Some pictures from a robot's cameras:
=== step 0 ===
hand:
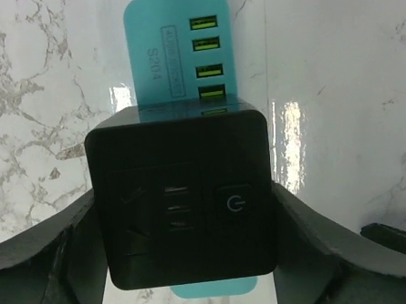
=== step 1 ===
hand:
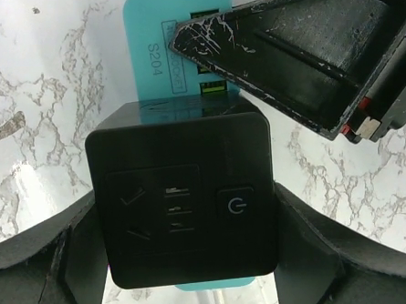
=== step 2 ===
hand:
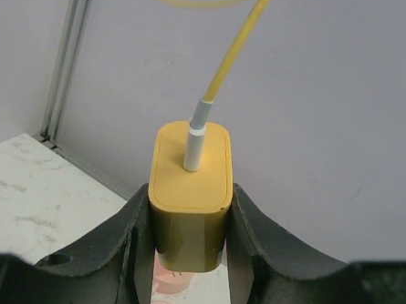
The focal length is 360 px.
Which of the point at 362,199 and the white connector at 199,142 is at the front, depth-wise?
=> white connector at 199,142
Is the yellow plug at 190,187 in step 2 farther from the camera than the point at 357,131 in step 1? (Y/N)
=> N
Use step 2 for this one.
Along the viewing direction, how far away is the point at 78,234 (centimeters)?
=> 60.9
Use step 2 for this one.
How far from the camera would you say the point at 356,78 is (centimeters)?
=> 55.8
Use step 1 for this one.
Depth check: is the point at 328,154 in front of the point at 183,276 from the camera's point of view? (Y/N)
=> N
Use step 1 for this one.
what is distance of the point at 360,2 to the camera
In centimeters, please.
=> 13.9
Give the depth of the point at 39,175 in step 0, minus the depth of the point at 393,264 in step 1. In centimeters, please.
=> 14.7
